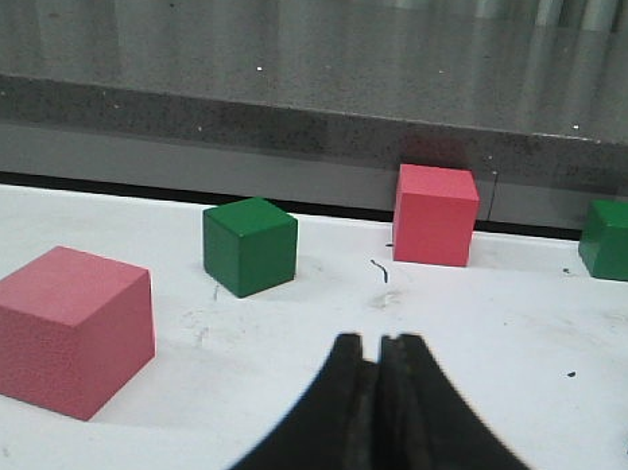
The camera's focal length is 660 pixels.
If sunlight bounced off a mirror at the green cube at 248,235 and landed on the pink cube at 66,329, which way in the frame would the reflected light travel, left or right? left
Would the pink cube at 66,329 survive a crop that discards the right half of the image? yes
